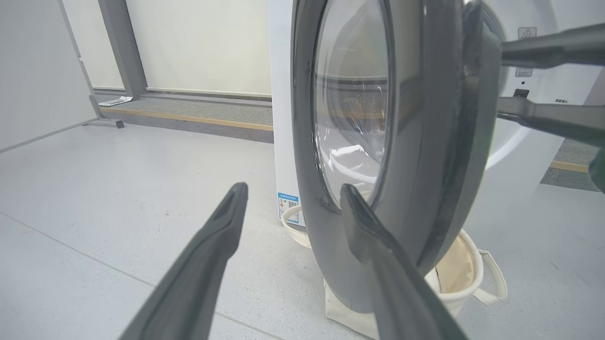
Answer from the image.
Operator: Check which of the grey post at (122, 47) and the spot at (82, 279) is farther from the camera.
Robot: the grey post at (122, 47)
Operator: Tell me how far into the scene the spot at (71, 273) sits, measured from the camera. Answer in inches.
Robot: about 24.6 inches
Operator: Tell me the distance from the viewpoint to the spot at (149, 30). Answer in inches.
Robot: about 69.7 inches
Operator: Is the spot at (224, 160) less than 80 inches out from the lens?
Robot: yes
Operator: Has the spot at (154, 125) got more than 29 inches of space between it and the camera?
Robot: yes
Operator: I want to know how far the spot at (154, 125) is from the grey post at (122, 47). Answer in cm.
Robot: about 70.5 centimeters
